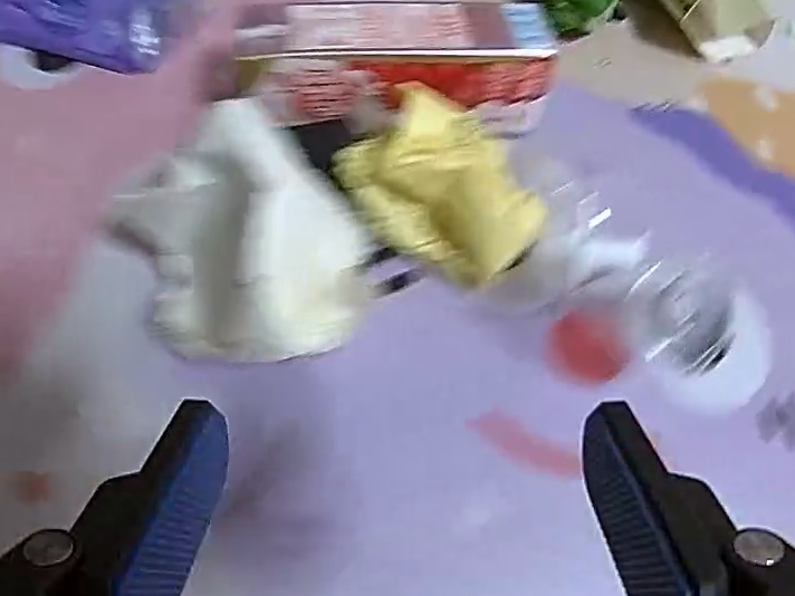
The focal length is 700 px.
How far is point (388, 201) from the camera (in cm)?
28.9
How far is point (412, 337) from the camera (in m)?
0.285
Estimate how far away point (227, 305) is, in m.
0.255
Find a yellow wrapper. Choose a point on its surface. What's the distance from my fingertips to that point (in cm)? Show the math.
Where the fingertips would meet: at (403, 419), depth ≈ 12.9 cm
Yellow wrapper: at (434, 186), depth ≈ 28.8 cm
Forward = object depth - fingertip depth = 28.8 - 12.9 = 15.9 cm
Right of the fingertips ≈ 1.4 cm
Down from the fingertips ≈ -5.4 cm
Straight-line distance = sqrt(forward^2 + right^2 + down^2) = sqrt(15.9^2 + 1.4^2 + (-5.4)^2) = 16.9 cm
